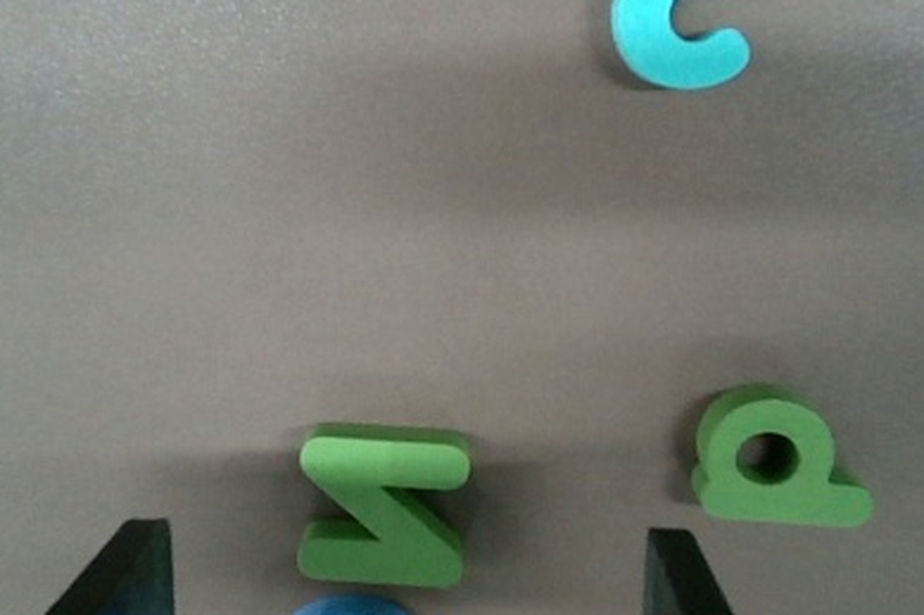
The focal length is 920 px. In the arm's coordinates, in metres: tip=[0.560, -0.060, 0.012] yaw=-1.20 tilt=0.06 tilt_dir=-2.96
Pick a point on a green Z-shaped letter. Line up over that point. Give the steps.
Green Z-shaped letter: pixel (383, 504)
Where the gripper would land: (412, 548)
Gap right in the image ≈ -0.006 m
Gap up in the image ≈ 0.009 m
Image right, in the arm's axes = (cos(yaw), sin(yaw)) = (cos(-1.20), sin(-1.20)) = (0.362, -0.932)
Image up, in the arm's axes = (-sin(yaw), cos(yaw)) = (0.932, 0.362)
Move = gap right · image right + gap up · image up = -0.006 · (0.362, -0.932) + 0.009 · (0.932, 0.362) = (0.006, 0.009) m
Goal = tip + move = (0.560, -0.060) + (0.006, 0.009) = (0.566, -0.051) m
Length of the move = √(0.006² + 0.009²) = 0.011 m
Lined up before moving (within 0.02 m)? 0.011 < 0.02, so yes
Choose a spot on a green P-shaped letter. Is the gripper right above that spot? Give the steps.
Green P-shaped letter: pixel (777, 461)
Where the gripper would land: (412, 548)
Gap right in the image ≈ 0.071 m
Gap up in the image ≈ 0.014 m
Image right, in the arm's axes = (cos(yaw), sin(yaw)) = (cos(-1.20), sin(-1.20)) = (0.362, -0.932)
Image up, in the arm's axes = (-sin(yaw), cos(yaw)) = (0.932, 0.362)
Move = gap right · image right + gap up · image up = 0.071 · (0.362, -0.932) + 0.014 · (0.932, 0.362) = (0.039, -0.061) m
Goal = tip + move = (0.560, -0.060) + (0.039, -0.061) = (0.599, -0.121) m
Length of the move = √(0.039² + (-0.061)²) = 0.072 m
Lined up (within 0.02 m)? 0.072 ≥ 0.02, so no
